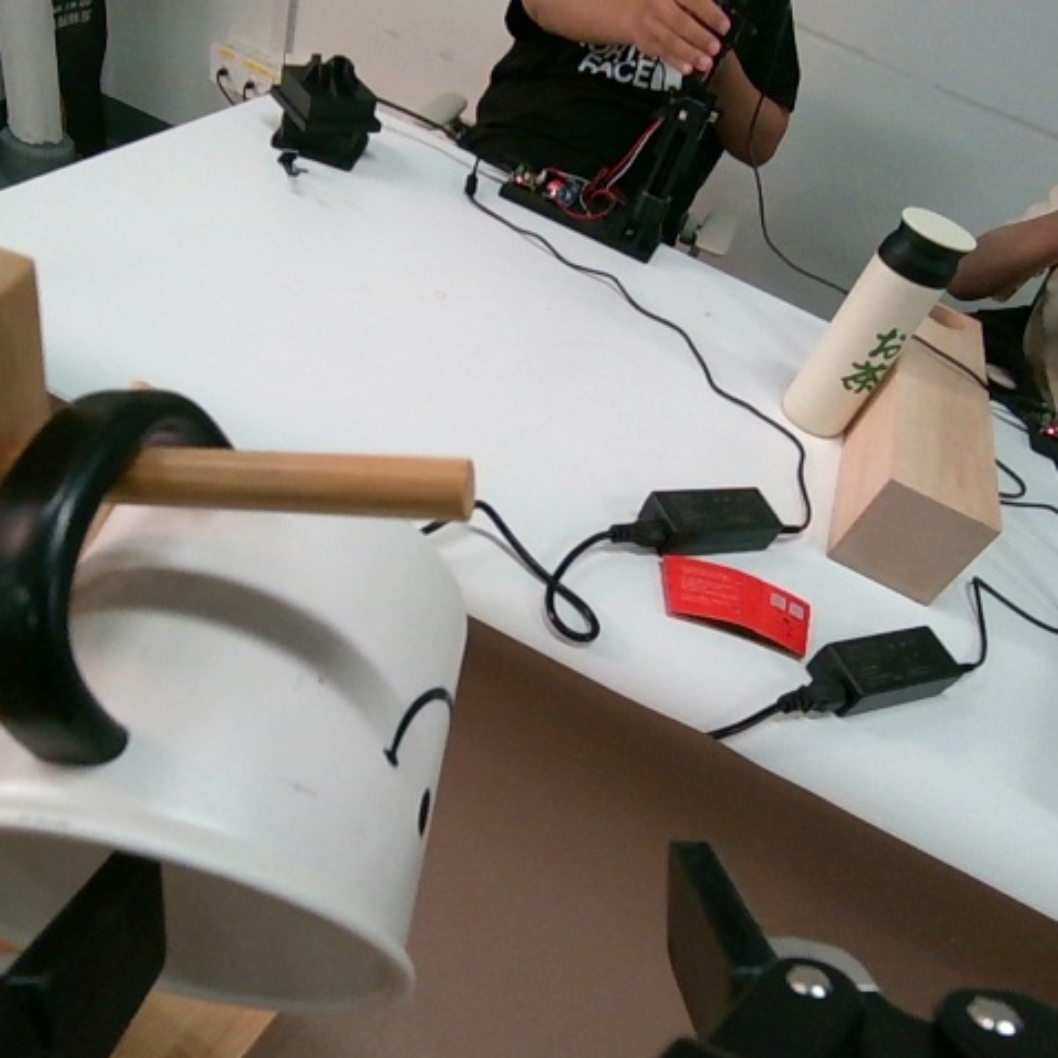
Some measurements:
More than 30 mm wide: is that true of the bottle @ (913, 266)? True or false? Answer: true
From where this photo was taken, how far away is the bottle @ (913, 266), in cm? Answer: 73.1 cm
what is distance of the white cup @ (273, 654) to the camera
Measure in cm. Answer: 15.0 cm
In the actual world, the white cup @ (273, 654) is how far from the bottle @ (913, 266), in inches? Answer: 29.8 in
